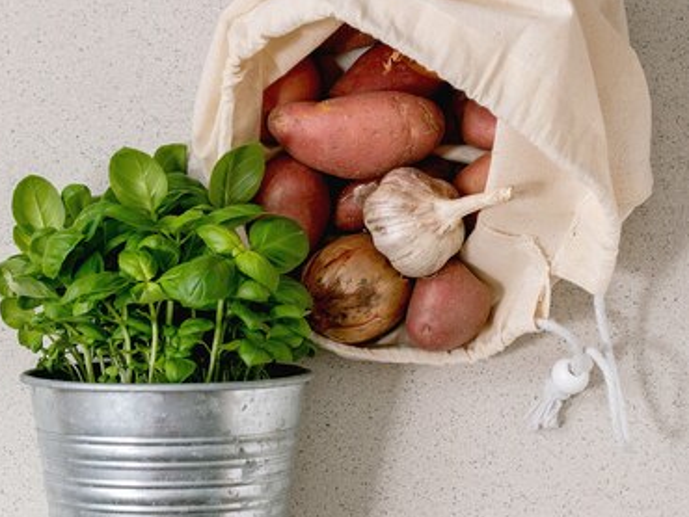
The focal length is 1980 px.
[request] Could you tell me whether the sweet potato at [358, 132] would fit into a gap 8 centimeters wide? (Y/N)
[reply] Y
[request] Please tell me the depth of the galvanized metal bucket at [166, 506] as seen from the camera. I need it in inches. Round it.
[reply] 37 inches
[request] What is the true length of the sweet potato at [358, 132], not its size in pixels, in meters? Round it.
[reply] 0.08 meters
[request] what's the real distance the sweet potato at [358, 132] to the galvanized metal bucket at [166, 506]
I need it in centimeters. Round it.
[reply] 21 centimeters
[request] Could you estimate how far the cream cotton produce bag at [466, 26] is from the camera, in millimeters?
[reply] 929 millimeters
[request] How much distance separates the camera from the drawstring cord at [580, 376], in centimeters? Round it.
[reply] 103 centimeters
